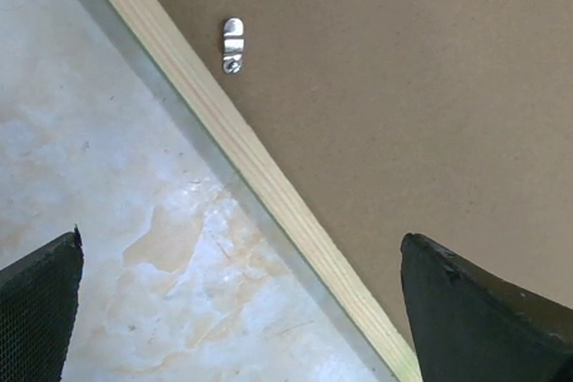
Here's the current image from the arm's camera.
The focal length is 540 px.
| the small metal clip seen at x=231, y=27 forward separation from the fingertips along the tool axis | 11.4 centimeters. |
